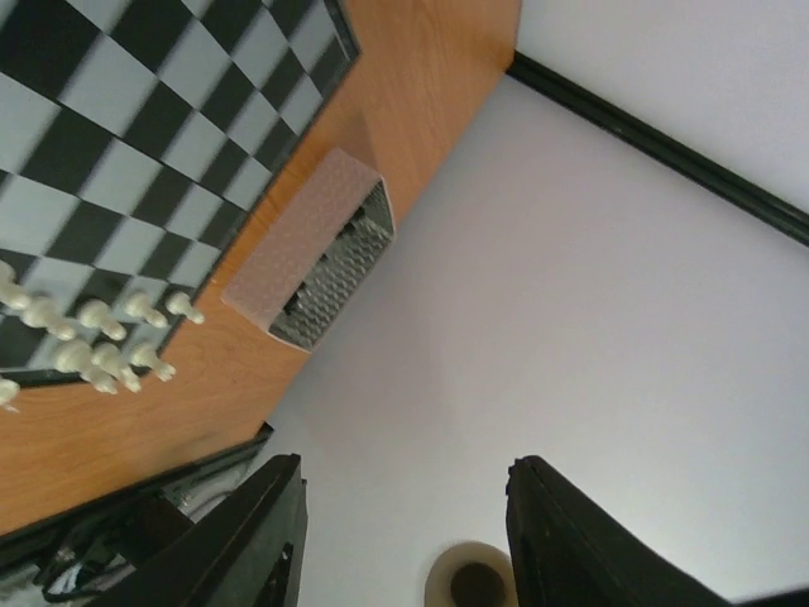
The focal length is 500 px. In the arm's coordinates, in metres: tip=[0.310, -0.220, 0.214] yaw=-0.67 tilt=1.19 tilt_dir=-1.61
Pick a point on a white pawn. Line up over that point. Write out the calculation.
White pawn: at (144, 354)
Where the gripper would land: left of the picture
Gap right in the picture ~ -0.042 m, after correcting for the viewing angle (in raw pixels, the point is right of the landing spot)
Gap up in the picture ~ -0.218 m
Picture right, in the arm's axes = (cos(yaw), sin(yaw)) = (cos(-0.67), sin(-0.67)) = (0.784, -0.621)
Picture up, in the arm's axes = (-sin(yaw), cos(yaw)) = (0.621, 0.784)
Move = gap right * picture right + gap up * picture up = -0.042 * (0.784, -0.621) + (-0.218) * (0.621, 0.784) = (-0.168, -0.145) m
New position = tip + move = (0.310, -0.220) + (-0.168, -0.145) = (0.142, -0.365) m
Distance to move = sqrt((-0.168)**2 + (-0.145)**2) = 0.222 m
Lined up before moving (within 0.02 m)? 0.222 >= 0.02, so no
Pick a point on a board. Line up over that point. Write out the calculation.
Board: at (156, 114)
Where the gripper would land: left of the picture
Gap right in the picture ~ 0.065 m
Gap up in the picture ~ -0.092 m
Picture right, in the arm's axes = (cos(yaw), sin(yaw)) = (cos(-0.67), sin(-0.67)) = (0.784, -0.621)
Picture up, in the arm's axes = (-sin(yaw), cos(yaw)) = (0.621, 0.784)
Move = gap right * picture right + gap up * picture up = 0.065 * (0.784, -0.621) + (-0.092) * (0.621, 0.784) = (-0.006, -0.112) m
New position = tip + move = (0.310, -0.220) + (-0.006, -0.112) = (0.304, -0.332) m
Distance to move = sqrt((-0.006)**2 + (-0.112)**2) = 0.112 m
Lined up before moving (within 0.02 m)? 0.112 >= 0.02, so no
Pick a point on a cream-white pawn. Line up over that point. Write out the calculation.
Cream-white pawn: at (73, 354)
Where the gripper would land: left of the picture
Gap right in the picture ~ -0.055 m, after correcting for the viewing angle (in raw pixels, the point is right of the landing spot)
Gap up in the picture ~ -0.158 m
Picture right, in the arm's axes = (cos(yaw), sin(yaw)) = (cos(-0.67), sin(-0.67)) = (0.784, -0.621)
Picture up, in the arm's axes = (-sin(yaw), cos(yaw)) = (0.621, 0.784)
Move = gap right * picture right + gap up * picture up = -0.055 * (0.784, -0.621) + (-0.158) * (0.621, 0.784) = (-0.141, -0.090) m
New position = tip + move = (0.310, -0.220) + (-0.141, -0.090) = (0.169, -0.310) m
Distance to move = sqrt((-0.141)**2 + (-0.090)**2) = 0.167 m
Lined up before moving (within 0.02 m)? 0.167 >= 0.02, so no
